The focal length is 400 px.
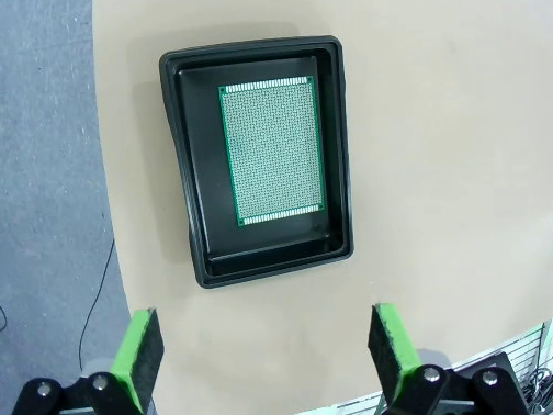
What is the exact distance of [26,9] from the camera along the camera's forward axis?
0.891 m

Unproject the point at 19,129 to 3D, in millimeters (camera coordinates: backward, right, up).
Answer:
(-1003, -778, 232)

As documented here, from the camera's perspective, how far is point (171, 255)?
335mm

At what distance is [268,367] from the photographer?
0.400 m

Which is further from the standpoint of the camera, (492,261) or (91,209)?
(91,209)

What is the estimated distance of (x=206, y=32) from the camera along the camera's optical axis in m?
0.287

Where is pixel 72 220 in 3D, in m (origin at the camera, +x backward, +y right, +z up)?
(-1.136, -0.641, -0.044)

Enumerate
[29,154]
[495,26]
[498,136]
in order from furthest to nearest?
[29,154], [498,136], [495,26]

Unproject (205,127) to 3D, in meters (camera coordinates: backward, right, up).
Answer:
(-0.307, -0.056, 0.063)

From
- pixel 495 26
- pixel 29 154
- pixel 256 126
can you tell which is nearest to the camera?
pixel 256 126

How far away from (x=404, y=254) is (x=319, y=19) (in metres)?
0.249

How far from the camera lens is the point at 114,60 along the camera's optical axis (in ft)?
0.903

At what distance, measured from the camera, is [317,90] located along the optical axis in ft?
1.056

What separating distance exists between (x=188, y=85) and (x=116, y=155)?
0.080 metres

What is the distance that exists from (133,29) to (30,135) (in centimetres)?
98.2

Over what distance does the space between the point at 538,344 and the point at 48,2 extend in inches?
63.17

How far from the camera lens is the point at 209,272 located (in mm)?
321

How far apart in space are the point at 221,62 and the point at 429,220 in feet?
0.871

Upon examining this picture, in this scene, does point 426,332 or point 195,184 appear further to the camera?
point 426,332

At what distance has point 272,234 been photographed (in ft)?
1.150

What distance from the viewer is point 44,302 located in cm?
119.1

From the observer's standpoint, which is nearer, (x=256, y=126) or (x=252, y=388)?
(x=256, y=126)

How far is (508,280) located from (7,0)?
1.381 metres
